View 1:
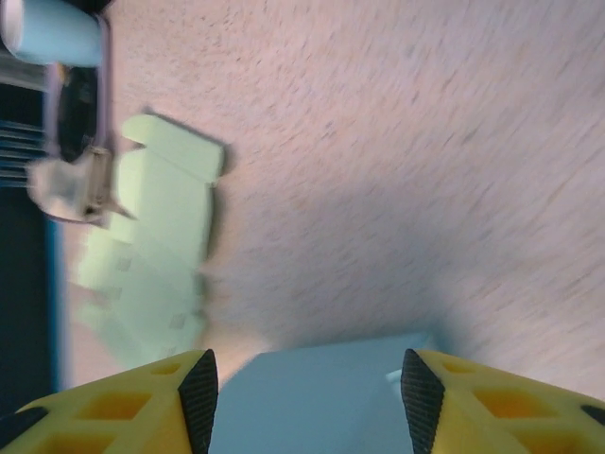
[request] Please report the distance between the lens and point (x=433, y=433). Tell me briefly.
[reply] I'd estimate 7.3 centimetres.
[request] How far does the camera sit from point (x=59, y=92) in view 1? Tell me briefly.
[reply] Approximately 60.9 centimetres.
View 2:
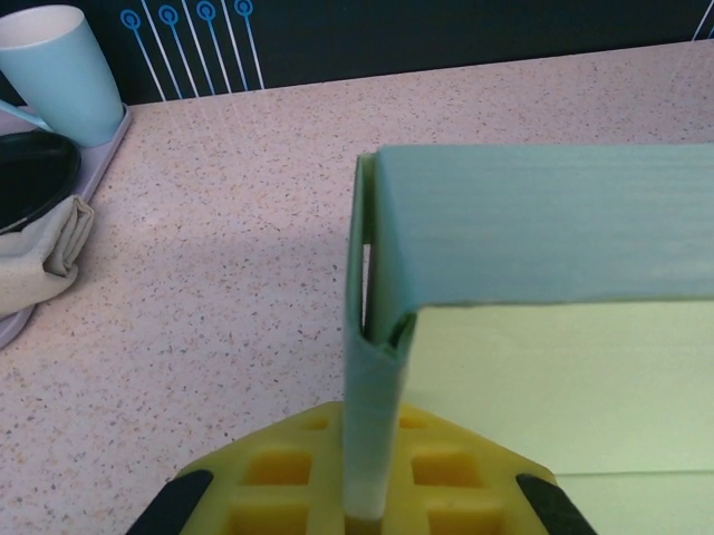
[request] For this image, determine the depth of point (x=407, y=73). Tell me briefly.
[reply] I'd estimate 49.2 centimetres.
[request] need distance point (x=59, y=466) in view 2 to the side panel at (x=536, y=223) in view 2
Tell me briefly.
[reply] Roughly 28.9 centimetres.
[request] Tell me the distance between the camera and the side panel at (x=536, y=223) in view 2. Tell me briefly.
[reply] Roughly 6.7 centimetres.
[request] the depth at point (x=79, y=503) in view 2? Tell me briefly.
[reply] Depth: 23.0 centimetres.
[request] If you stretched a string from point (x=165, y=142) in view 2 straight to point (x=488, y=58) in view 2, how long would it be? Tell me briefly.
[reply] About 36.4 centimetres apart.
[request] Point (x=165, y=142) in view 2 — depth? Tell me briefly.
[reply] About 43.4 centimetres from the camera.
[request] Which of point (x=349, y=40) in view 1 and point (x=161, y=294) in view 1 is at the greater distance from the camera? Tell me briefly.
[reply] Point (x=161, y=294) in view 1, it's more distant.
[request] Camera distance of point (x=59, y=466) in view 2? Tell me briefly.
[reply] Somewhere near 24.2 centimetres.
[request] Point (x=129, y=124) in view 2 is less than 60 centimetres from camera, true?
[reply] yes
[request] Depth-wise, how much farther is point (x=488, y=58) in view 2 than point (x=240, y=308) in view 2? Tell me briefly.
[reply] It's 18.8 centimetres farther away.
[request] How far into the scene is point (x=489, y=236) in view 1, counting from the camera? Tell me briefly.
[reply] 22.5 centimetres.
